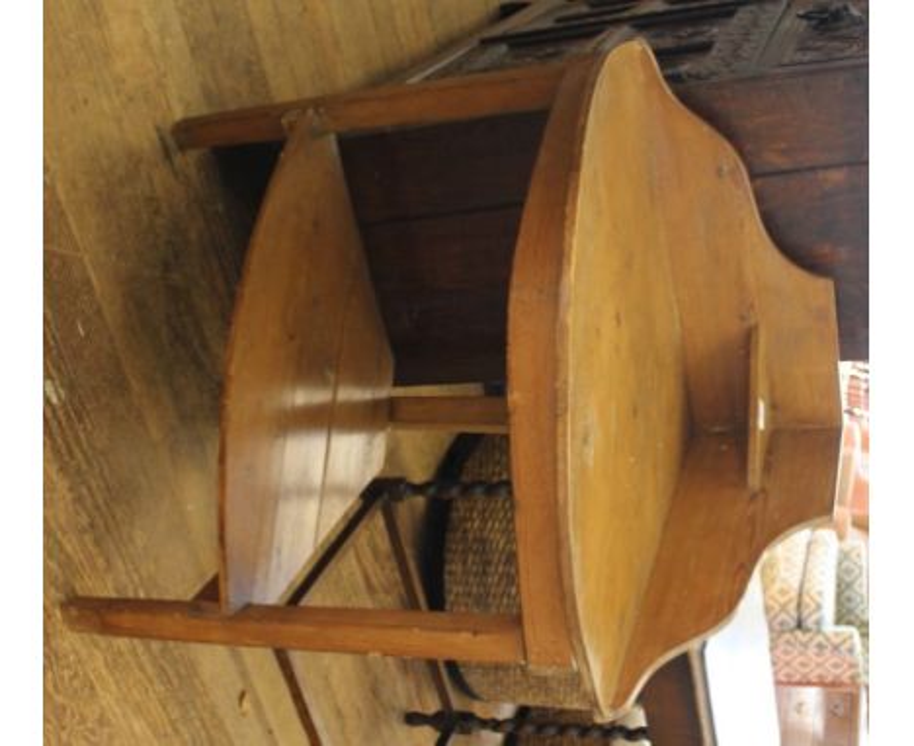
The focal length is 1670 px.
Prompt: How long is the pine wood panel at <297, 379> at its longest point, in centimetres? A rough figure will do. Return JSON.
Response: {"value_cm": 54}

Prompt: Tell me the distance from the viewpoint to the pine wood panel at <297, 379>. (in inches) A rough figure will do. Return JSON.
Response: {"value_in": 74}

